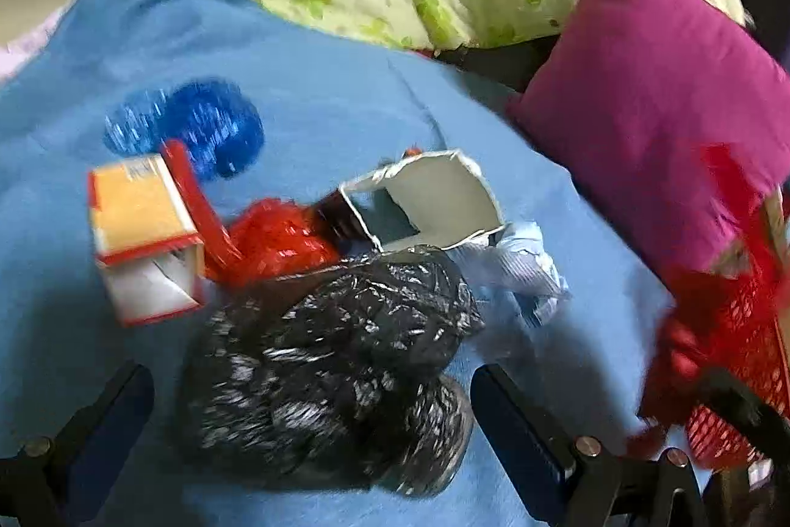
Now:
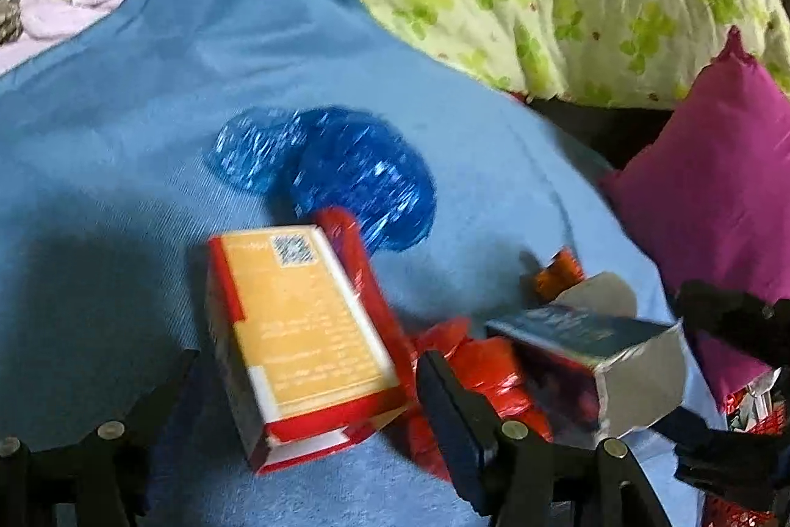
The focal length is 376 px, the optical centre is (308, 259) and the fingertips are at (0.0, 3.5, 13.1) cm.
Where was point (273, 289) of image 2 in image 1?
[122, 192]
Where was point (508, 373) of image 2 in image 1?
[304, 227]
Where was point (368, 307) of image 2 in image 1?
[186, 194]
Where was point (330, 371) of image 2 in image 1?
[149, 228]
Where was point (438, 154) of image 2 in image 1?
[303, 103]
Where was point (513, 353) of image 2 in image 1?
[318, 215]
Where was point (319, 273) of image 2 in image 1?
[154, 180]
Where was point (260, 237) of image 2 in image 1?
[118, 165]
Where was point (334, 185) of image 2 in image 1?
[179, 131]
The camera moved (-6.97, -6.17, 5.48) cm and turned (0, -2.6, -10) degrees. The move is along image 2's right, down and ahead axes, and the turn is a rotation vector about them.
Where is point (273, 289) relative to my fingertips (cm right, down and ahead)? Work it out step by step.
Same point in image 1: (122, 192)
Lens distortion: too large to triangulate
Depth by eye ≈ 12.7 cm
Right of the camera = (x - centre x) * depth / focal length = (273 - 308) * 12.7 / 376 = -1.2 cm
Down from the camera = (y - centre y) * depth / focal length = (289 - 259) * 12.7 / 376 = 1.0 cm
From the fingertips = (right, down, depth) - fingertips = (-1.2, 1.0, 12.7) - (0.0, 3.5, 13.1) = (-1.2, -2.5, -0.4) cm
Is that point where the fingertips would close? no
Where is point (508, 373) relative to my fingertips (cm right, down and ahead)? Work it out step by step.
Same point in image 1: (304, 227)
Lens distortion: too large to triangulate
Depth by eye ≈ 12.4 cm
Right of the camera ≈ 7.6 cm
Down from the camera ≈ 4.4 cm
From the fingertips = (right, down, depth) - fingertips = (7.6, 4.4, 12.4) - (0.0, 3.5, 13.1) = (7.6, 0.9, -0.7) cm
Is that point where the fingertips would close? no
